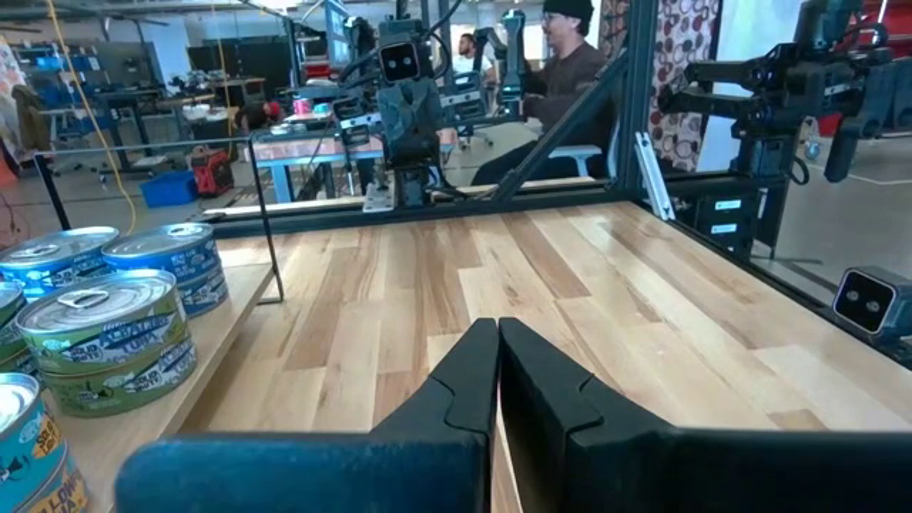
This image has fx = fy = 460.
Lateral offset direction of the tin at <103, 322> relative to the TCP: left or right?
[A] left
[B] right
[A]
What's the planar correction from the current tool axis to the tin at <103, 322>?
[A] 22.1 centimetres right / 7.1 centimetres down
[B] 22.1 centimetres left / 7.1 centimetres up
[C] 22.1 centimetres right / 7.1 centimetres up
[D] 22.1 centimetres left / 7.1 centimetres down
[D]
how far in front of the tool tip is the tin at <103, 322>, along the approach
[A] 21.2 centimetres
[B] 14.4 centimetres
[B]
